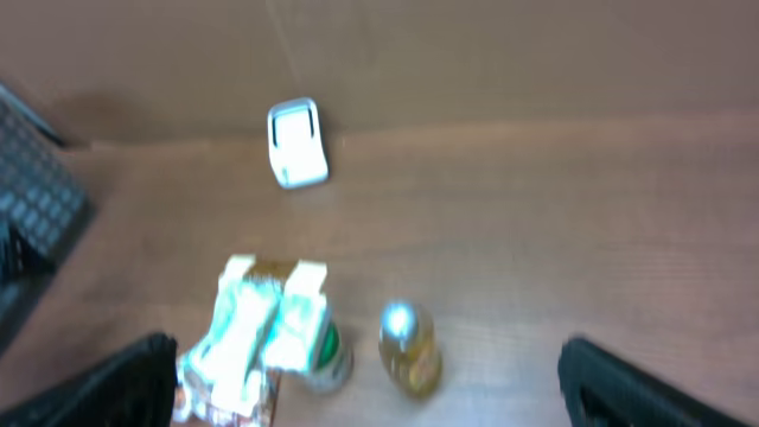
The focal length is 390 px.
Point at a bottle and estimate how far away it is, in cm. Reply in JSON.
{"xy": [409, 354], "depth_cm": 33.9}
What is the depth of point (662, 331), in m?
0.419
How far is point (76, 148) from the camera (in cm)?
90.7
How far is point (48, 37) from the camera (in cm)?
69.7
